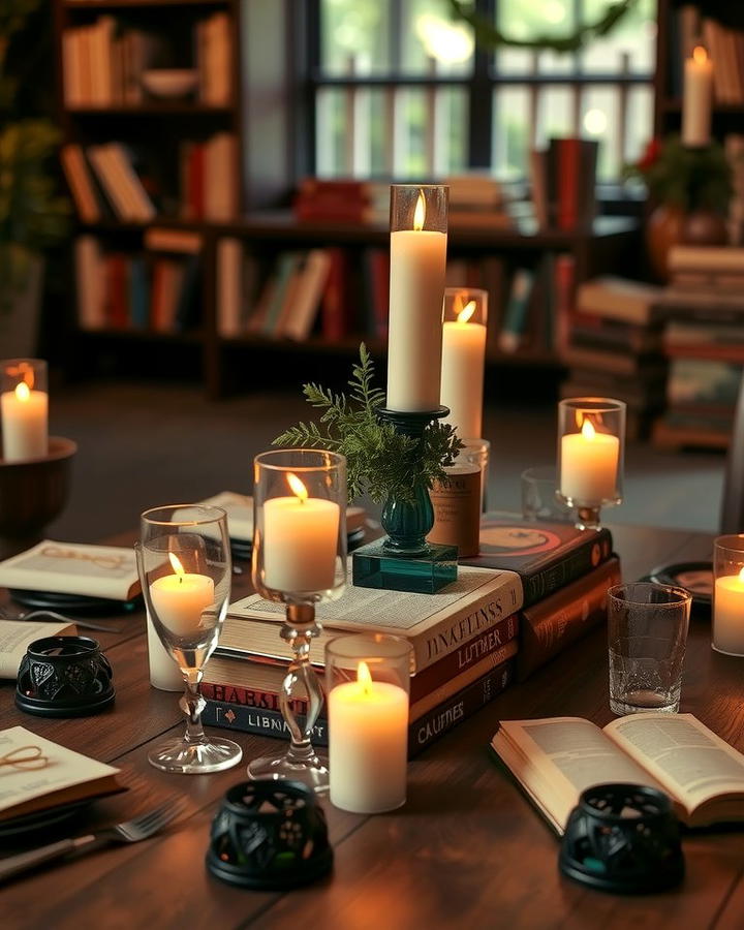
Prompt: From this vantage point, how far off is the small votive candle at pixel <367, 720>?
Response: 1.64 metres

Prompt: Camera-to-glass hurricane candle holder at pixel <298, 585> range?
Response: 1.65 metres

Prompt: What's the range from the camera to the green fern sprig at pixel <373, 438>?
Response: 1.85 metres

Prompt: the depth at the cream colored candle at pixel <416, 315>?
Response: 1.86 metres

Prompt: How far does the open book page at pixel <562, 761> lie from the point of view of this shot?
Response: 1.70 metres

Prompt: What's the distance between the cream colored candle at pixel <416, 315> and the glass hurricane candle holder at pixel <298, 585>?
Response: 0.32 metres

